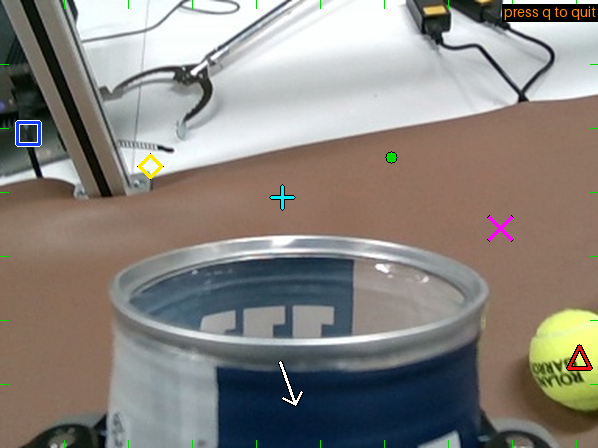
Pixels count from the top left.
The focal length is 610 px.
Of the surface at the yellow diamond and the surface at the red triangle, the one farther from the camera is the surface at the yellow diamond.
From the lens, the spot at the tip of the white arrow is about 3 inches away.
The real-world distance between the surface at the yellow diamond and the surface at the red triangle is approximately 19 inches.
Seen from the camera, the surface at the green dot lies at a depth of 26 inches.
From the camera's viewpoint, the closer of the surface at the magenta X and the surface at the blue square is the surface at the magenta X.
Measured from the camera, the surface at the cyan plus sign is 25 inches away.
